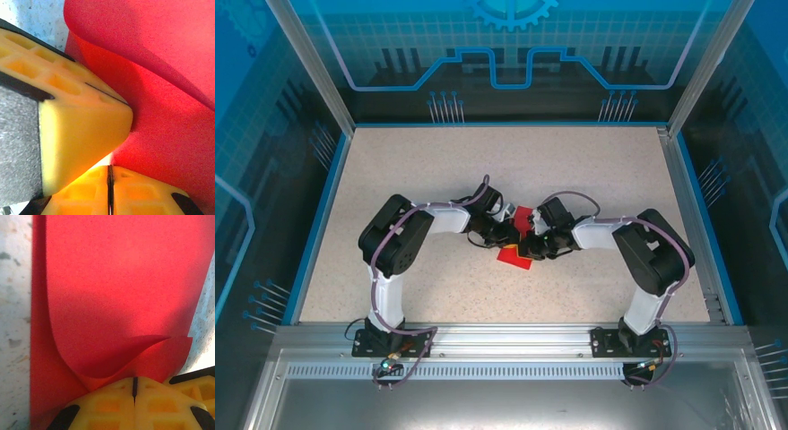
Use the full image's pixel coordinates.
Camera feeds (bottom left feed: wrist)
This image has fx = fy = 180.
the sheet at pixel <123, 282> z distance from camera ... 3 in.
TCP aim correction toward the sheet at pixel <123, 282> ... 0 in left, then 2 in up.
